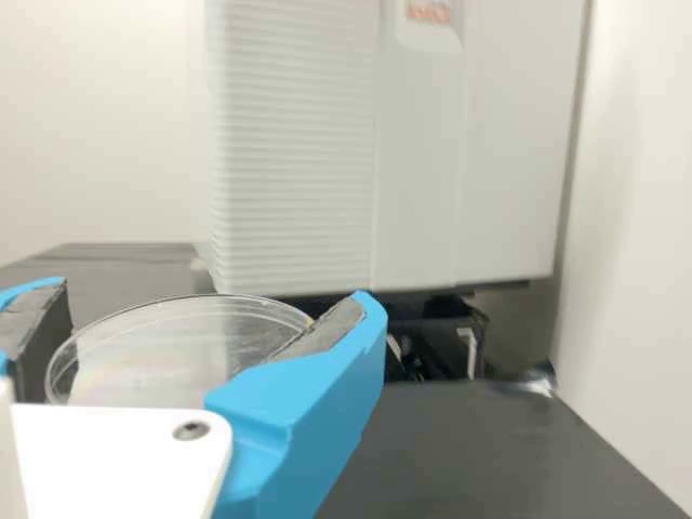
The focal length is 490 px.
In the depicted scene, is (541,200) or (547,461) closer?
(547,461)

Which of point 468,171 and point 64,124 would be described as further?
point 64,124

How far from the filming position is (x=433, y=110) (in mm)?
388

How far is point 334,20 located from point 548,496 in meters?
0.33

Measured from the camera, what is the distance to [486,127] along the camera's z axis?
1.319ft

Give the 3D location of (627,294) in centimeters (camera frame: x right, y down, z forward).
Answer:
(23.2, 3.0, 40.4)

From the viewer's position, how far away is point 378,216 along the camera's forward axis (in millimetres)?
397

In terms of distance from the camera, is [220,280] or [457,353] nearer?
[220,280]

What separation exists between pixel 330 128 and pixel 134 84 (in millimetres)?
750

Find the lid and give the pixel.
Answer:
(163,344)

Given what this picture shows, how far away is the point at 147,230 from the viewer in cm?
101.6

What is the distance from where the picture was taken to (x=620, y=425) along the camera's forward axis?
16.31 inches

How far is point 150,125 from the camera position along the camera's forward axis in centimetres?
97.8

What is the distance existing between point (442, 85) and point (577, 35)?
12.7cm

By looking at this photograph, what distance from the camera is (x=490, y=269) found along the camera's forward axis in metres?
0.44

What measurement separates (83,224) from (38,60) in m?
0.32

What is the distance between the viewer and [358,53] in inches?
14.42

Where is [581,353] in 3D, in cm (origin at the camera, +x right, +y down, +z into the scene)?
(21.9, 8.8, 45.5)
